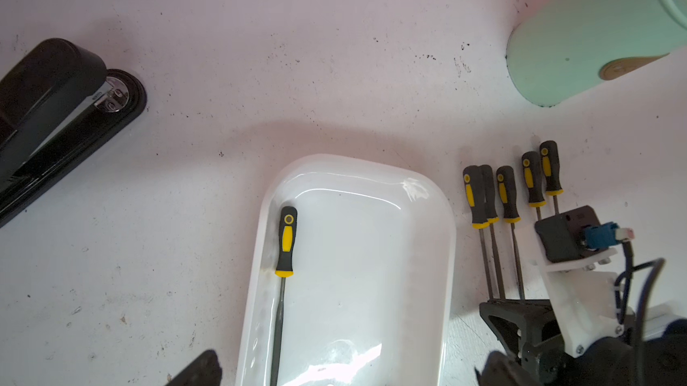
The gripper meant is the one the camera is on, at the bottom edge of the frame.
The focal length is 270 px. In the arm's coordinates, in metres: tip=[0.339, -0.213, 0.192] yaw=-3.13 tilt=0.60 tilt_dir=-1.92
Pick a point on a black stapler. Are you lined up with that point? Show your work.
Black stapler: at (55, 89)
Where the gripper would land, going straight down: (309, 284)
Gap right in the image ≈ -0.174 m
Gap up in the image ≈ 0.137 m
Image right, in the arm's axes = (cos(yaw), sin(yaw)) = (cos(-3.13), sin(-3.13)) = (-1.000, -0.012)
Image up, in the arm's axes = (-sin(yaw), cos(yaw)) = (0.012, -1.000)
Move = gap right × image right + gap up × image up = -0.174 × (-1.000, -0.012) + 0.137 × (0.012, -1.000) = (0.176, -0.135) m
New position = tip + move = (0.339, -0.213) + (0.176, -0.135) = (0.515, -0.348) m
Length of the move = √(0.176² + (-0.135)²) = 0.222 m
Lined up (within 0.02 m)? 0.222 ≥ 0.02, so no
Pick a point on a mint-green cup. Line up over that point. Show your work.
Mint-green cup: at (614, 22)
Where the gripper would land, going straight down: (309, 284)
Gap right in the image ≈ 0.251 m
Gap up in the image ≈ 0.214 m
Image right, in the arm's axes = (cos(yaw), sin(yaw)) = (cos(-3.13), sin(-3.13)) = (-1.000, -0.012)
Image up, in the arm's axes = (-sin(yaw), cos(yaw)) = (0.012, -1.000)
Move = gap right × image right + gap up × image up = 0.251 × (-1.000, -0.012) + 0.214 × (0.012, -1.000) = (-0.248, -0.217) m
New position = tip + move = (0.339, -0.213) + (-0.248, -0.217) = (0.091, -0.430) m
Length of the move = √((-0.248)² + (-0.217)²) = 0.330 m
Lined up before moving (within 0.02 m)? 0.330 ≥ 0.02, so no
